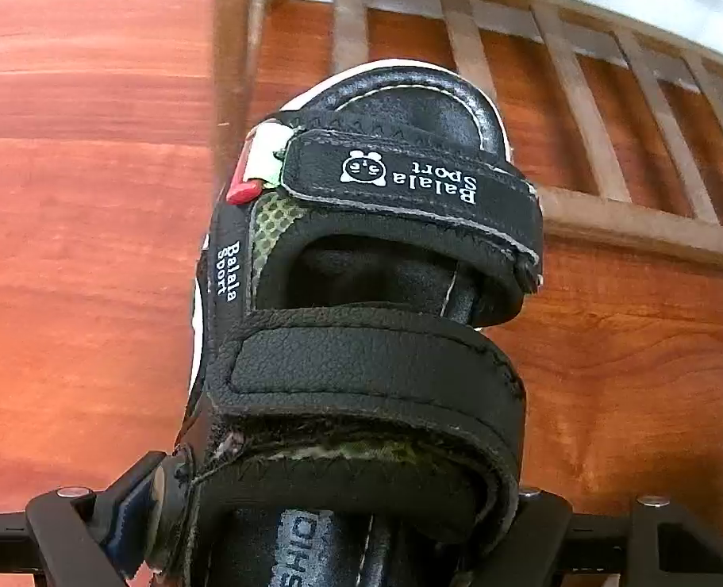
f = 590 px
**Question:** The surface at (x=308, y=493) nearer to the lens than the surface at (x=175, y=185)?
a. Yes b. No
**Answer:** a

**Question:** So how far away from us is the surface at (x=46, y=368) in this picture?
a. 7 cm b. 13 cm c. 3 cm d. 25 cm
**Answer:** d

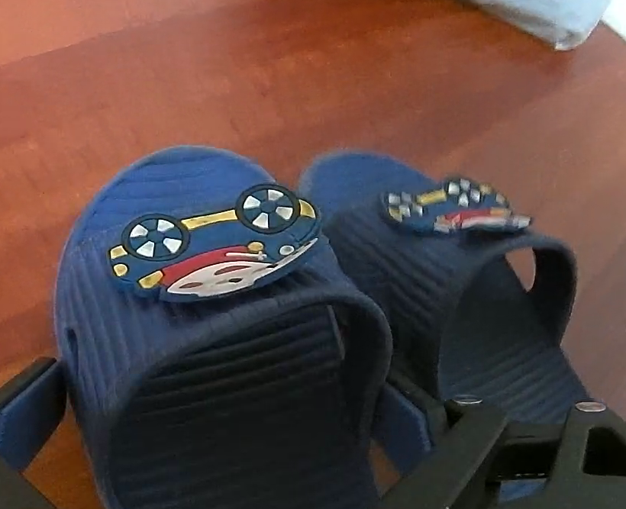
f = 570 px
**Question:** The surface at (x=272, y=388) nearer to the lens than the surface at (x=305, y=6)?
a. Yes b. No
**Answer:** a

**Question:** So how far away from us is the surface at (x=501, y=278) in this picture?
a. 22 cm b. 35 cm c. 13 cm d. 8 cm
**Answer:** a

